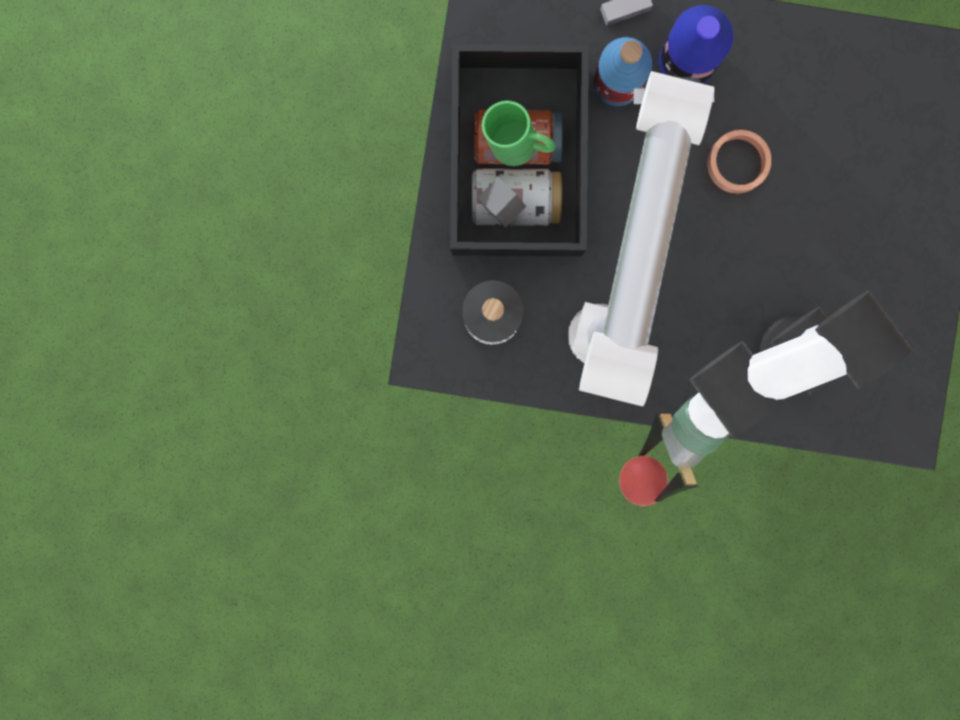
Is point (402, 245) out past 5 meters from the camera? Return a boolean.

False

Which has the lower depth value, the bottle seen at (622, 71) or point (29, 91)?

The bottle seen at (622, 71).

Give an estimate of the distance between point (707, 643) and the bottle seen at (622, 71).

1.33 meters.

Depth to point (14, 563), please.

3.91 meters.

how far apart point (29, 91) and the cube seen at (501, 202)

1.24 meters.

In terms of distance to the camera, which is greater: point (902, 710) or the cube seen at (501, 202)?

Point (902, 710).

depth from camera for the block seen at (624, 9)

3.19 meters.

